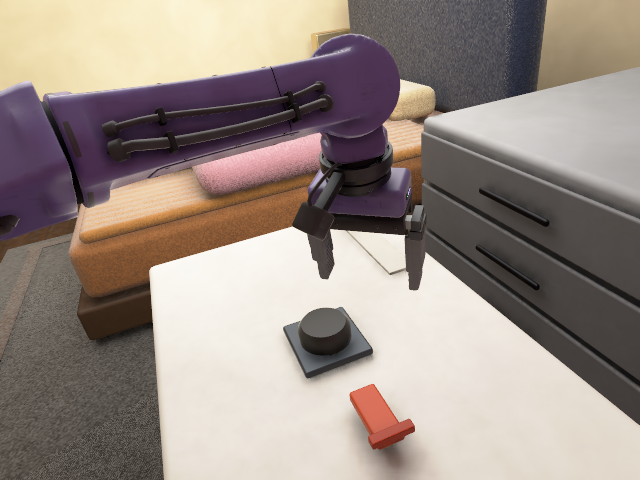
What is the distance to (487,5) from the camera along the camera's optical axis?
2232 mm

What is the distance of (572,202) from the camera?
104.2cm

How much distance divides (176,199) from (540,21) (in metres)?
1.901

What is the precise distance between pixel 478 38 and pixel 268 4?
2.362 metres

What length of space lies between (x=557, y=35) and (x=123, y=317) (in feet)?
10.427

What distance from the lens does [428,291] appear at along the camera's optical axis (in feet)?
2.816

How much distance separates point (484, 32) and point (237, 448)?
238.1 cm

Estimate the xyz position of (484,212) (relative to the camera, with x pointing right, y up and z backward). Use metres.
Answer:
(0.507, 0.085, -1.365)

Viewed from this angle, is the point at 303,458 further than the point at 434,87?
No

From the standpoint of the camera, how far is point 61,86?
3715 mm

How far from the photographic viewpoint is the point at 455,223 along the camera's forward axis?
153.2 centimetres

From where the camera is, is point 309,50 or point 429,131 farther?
point 309,50

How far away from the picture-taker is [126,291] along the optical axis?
6.619 feet

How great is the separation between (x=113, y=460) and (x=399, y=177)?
5.071ft

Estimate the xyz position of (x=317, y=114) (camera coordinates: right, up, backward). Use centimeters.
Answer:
(-0.2, 9.3, -32.8)

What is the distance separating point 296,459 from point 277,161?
59.60 inches

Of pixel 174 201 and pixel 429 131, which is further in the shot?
pixel 174 201

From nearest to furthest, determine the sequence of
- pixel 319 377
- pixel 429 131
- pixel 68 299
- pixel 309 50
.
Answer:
pixel 319 377 → pixel 429 131 → pixel 68 299 → pixel 309 50

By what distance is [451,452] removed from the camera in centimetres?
56.7

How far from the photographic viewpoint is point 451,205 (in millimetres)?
1524

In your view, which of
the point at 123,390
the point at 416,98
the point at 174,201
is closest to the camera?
the point at 123,390

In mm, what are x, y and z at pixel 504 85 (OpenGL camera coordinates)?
(949, 795, -2277)

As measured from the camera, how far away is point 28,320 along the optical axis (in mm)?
2267
